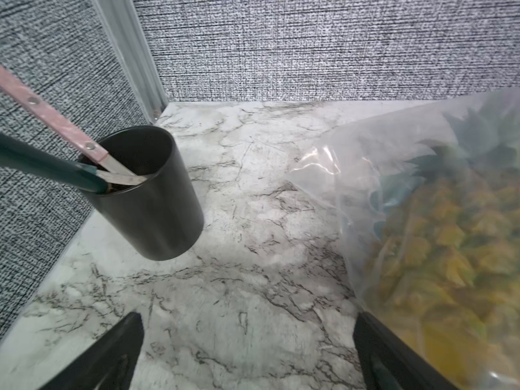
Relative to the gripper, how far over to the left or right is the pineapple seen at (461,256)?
Right: 109 millimeters.
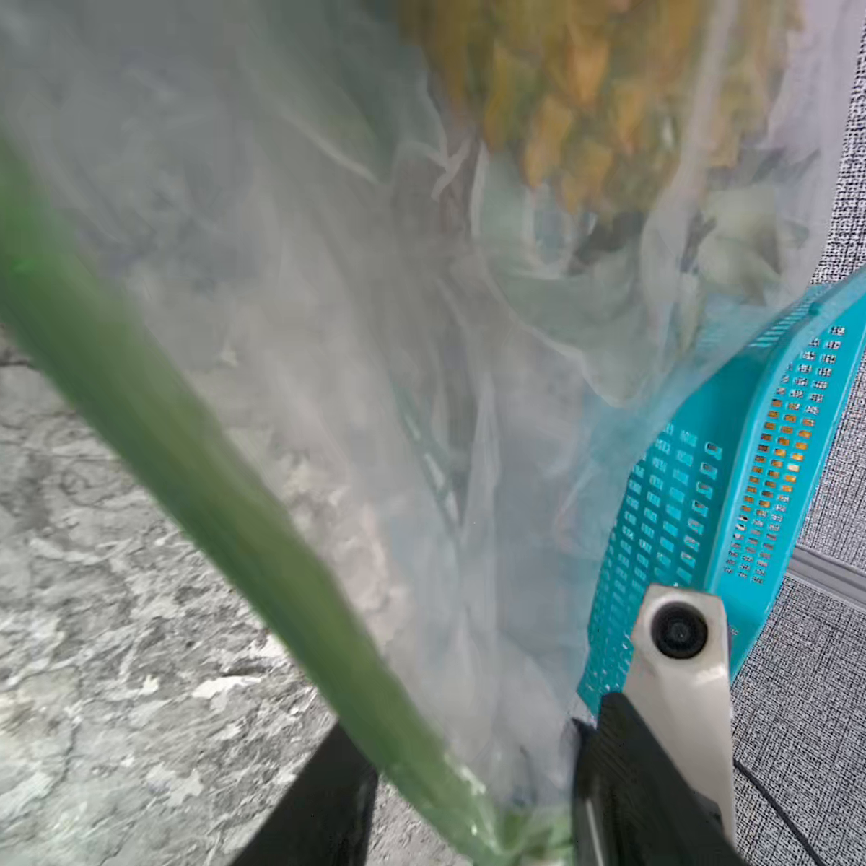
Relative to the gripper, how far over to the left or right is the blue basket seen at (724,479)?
Right: 111 millimeters.
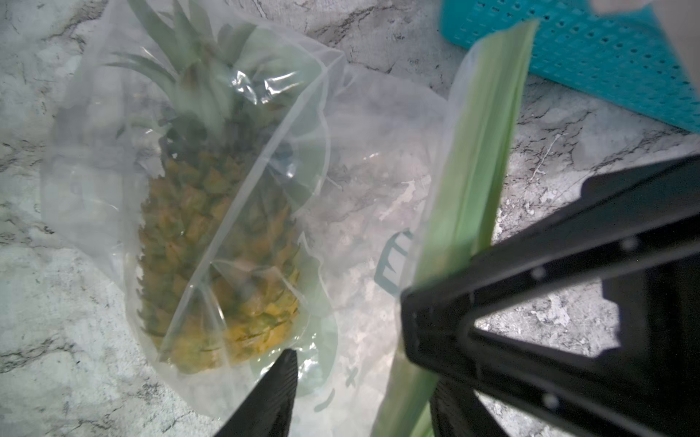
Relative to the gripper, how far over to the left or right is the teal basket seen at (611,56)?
Right: 184 millimeters.
